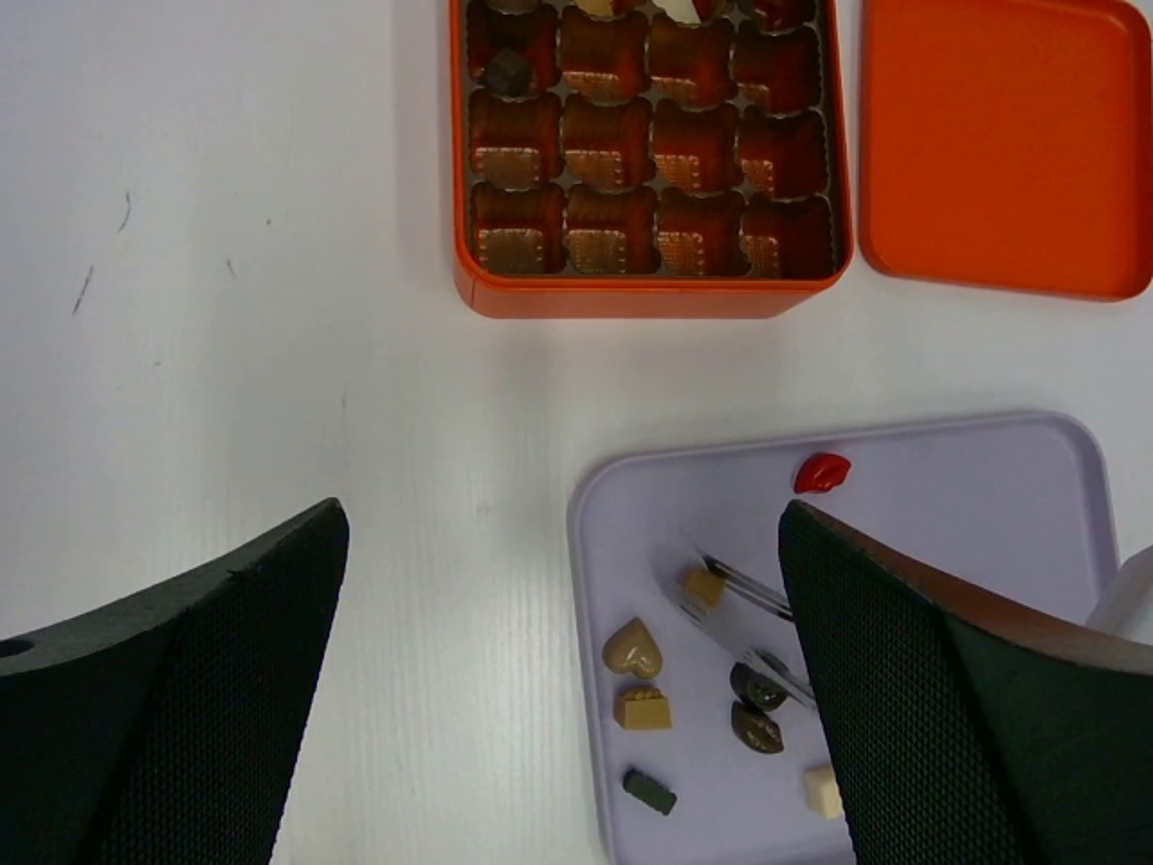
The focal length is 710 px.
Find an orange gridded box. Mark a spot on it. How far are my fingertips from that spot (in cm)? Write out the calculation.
Where the fingertips would meet: at (562, 523), depth ≈ 14.9 cm
Orange gridded box: at (651, 163), depth ≈ 35.4 cm
Ahead = object depth - fingertip depth = 35.4 - 14.9 = 20.5 cm
Right of the fingertips ≈ 4.0 cm
Down from the fingertips ≈ -15.5 cm
Straight-line distance = √(ahead² + right² + down²) = √(20.5² + 4.0² + (-15.5)²) = 26.0 cm
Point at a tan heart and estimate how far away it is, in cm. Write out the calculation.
Pixel: (631, 649)
Edges: (617, 634), (653, 676)
Span in pixels = √((653 - 617)² + (676 - 634)²) = 55 px
Real span ≈ 2.7 cm
Depth = focal length × real span / span in pixels = 710 × 2.7 / 55 = 34.9 cm
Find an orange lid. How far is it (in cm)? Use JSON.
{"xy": [1006, 127], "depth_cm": 41.4}
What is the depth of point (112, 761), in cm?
7.3
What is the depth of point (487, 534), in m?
0.346
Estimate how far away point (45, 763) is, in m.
0.064
